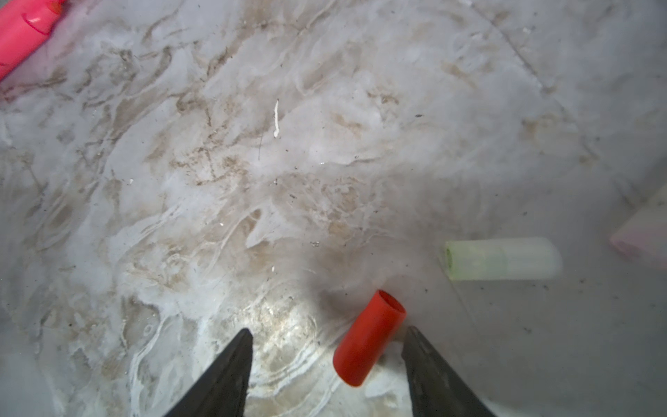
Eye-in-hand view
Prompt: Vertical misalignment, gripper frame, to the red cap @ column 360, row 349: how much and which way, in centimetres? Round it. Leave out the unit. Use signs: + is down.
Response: +1

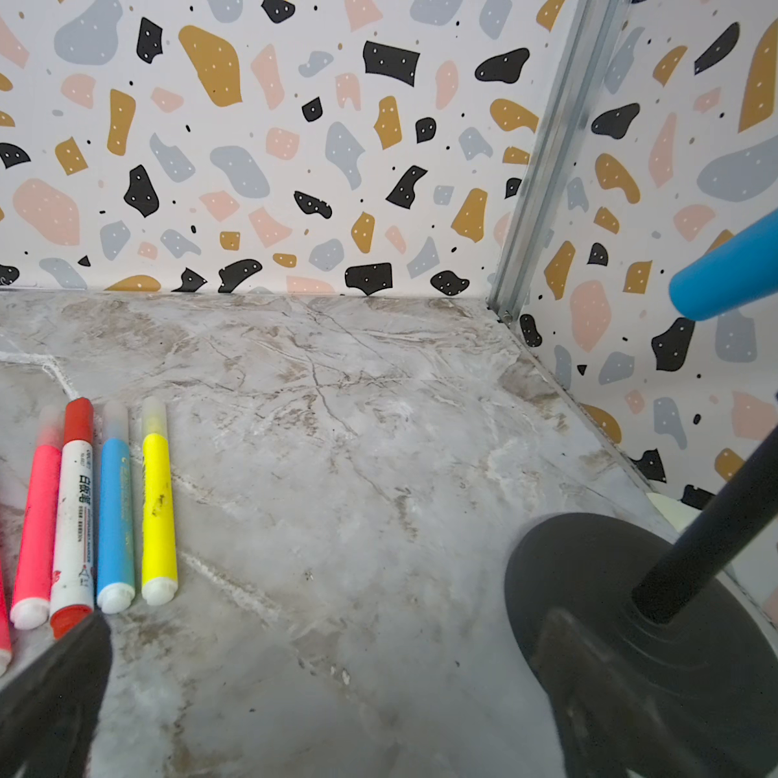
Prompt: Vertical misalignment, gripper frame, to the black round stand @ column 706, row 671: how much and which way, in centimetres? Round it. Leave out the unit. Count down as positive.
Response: +9

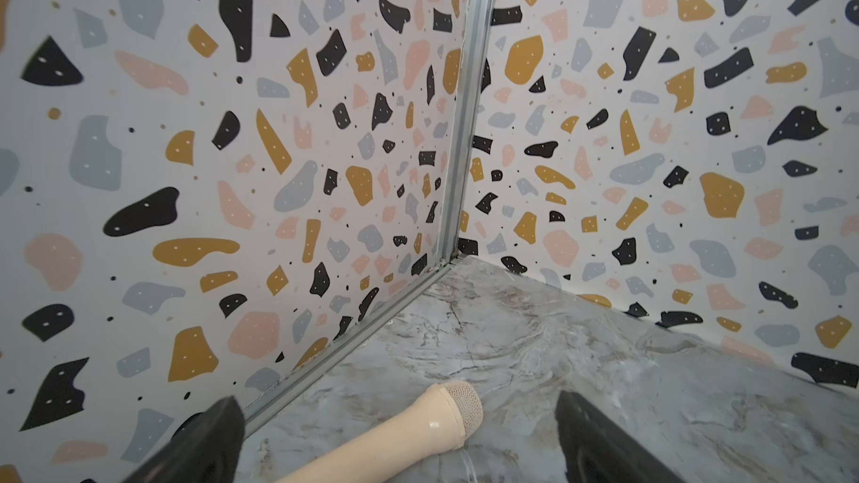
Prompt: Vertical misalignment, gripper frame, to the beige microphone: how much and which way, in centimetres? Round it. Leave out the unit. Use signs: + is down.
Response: +15

